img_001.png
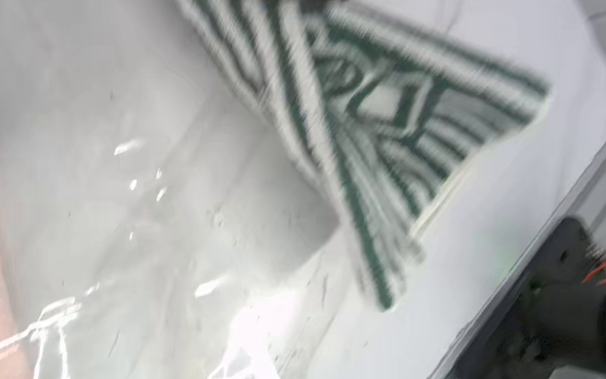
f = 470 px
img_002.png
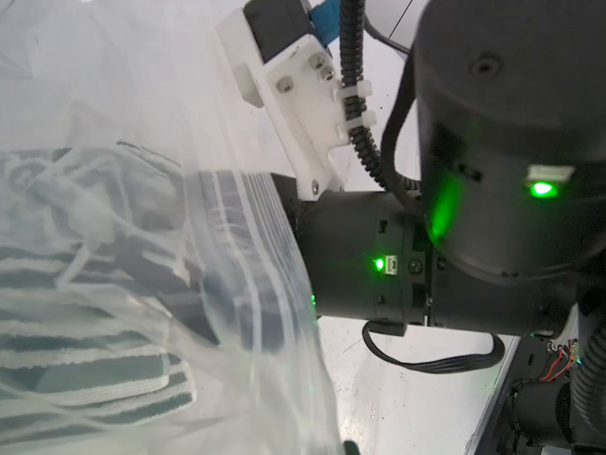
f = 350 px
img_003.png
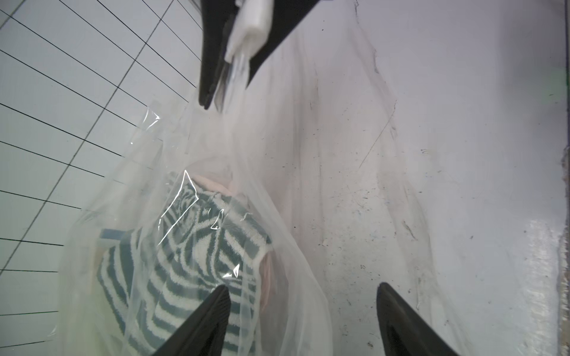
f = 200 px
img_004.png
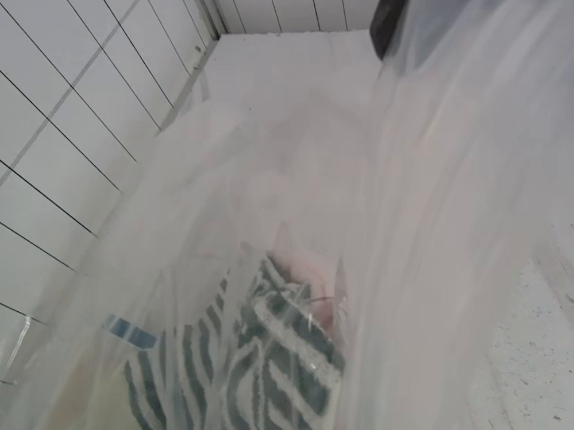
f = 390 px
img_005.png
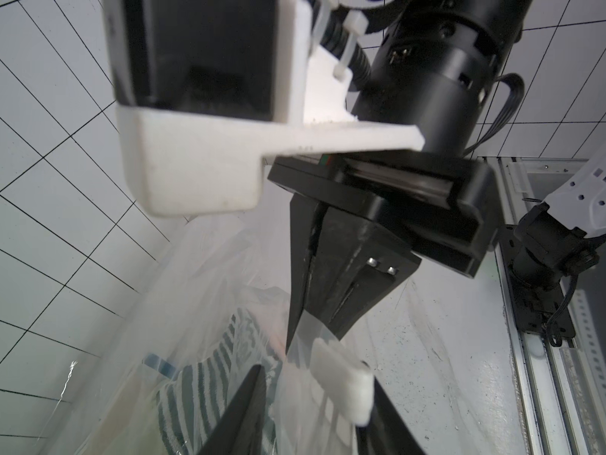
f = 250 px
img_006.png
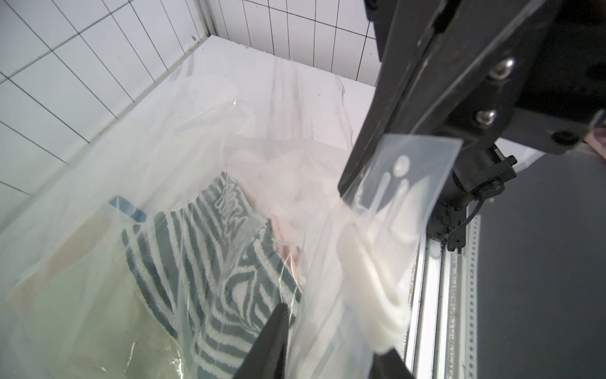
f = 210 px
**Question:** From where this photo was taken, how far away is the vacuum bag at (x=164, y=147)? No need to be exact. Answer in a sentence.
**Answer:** The camera depth at the vacuum bag at (x=164, y=147) is 18 inches.

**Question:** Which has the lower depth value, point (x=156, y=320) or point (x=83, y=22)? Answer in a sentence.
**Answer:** Of point (x=83, y=22) and point (x=156, y=320), the one nearer the lens is point (x=156, y=320).

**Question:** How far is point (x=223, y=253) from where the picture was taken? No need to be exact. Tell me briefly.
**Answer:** The camera depth at point (x=223, y=253) is 14 inches.

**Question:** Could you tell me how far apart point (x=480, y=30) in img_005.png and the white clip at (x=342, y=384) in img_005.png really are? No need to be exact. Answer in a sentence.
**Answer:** The direct distance between point (x=480, y=30) in img_005.png and the white clip at (x=342, y=384) in img_005.png works out to 5 inches.

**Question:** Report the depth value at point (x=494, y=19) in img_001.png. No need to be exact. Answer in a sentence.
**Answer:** Seen from the camera, point (x=494, y=19) in img_001.png lies at a depth of 19 inches.

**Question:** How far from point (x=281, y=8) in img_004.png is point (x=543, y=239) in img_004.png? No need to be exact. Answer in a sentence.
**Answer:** The real-world distance between point (x=543, y=239) in img_004.png and point (x=281, y=8) in img_004.png is approximately 23 inches.

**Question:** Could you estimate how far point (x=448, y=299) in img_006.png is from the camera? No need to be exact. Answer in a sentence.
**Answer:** The distance from the camera to point (x=448, y=299) in img_006.png is 14 inches.

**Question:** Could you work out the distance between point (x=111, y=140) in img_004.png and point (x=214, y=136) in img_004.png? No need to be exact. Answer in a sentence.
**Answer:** The direct distance between point (x=111, y=140) in img_004.png and point (x=214, y=136) in img_004.png works out to 6 inches.

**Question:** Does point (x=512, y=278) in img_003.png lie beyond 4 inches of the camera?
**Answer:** Yes.

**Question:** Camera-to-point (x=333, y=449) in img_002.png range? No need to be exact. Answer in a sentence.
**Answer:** The range from the camera to point (x=333, y=449) in img_002.png is 3 inches.

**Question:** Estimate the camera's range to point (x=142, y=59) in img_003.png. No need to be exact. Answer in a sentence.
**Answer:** The picture puts point (x=142, y=59) in img_003.png at a depth of 20 inches.

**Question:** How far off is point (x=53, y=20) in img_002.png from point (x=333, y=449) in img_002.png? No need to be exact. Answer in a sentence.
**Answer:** The 3D distance between point (x=333, y=449) in img_002.png and point (x=53, y=20) in img_002.png comes to 17 inches.

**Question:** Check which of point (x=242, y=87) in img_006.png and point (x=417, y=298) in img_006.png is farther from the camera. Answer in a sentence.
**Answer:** Of point (x=242, y=87) in img_006.png and point (x=417, y=298) in img_006.png, the one with the larger depth is point (x=242, y=87) in img_006.png.

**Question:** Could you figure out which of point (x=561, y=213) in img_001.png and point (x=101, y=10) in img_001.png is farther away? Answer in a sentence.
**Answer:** Of point (x=561, y=213) in img_001.png and point (x=101, y=10) in img_001.png, the more remote from the camera is point (x=561, y=213) in img_001.png.

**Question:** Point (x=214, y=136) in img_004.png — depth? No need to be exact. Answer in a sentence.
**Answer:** The z-distance from the camera to point (x=214, y=136) in img_004.png is 24 inches.

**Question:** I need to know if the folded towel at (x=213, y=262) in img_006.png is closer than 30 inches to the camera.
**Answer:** Yes.

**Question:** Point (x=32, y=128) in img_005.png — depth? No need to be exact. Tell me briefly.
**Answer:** Point (x=32, y=128) in img_005.png sits 15 inches from the camera.

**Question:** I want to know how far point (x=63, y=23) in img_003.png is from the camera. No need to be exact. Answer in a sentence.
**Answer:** From where the picture was taken, point (x=63, y=23) in img_003.png is about 16 inches away.

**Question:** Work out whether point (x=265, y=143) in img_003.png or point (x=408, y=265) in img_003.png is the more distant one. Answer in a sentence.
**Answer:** As for point (x=265, y=143) in img_003.png and point (x=408, y=265) in img_003.png, the farther away is point (x=265, y=143) in img_003.png.

